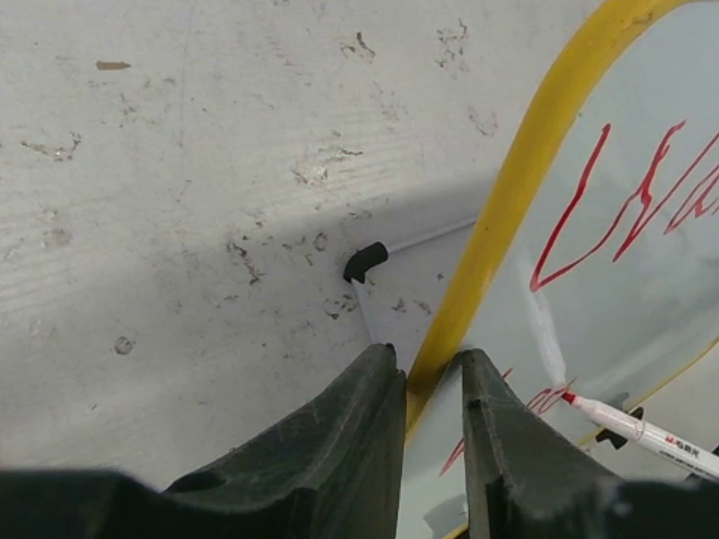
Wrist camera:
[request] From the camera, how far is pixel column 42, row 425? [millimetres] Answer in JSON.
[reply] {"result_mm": 245}
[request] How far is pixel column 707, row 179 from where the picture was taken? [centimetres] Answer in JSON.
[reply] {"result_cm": 16.6}
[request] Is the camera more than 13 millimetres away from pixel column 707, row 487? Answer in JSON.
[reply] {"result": true}
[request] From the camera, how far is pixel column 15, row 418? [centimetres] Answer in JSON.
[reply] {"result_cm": 24.0}
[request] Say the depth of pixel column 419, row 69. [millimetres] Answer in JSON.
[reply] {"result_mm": 362}
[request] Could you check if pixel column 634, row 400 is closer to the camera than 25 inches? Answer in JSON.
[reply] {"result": true}
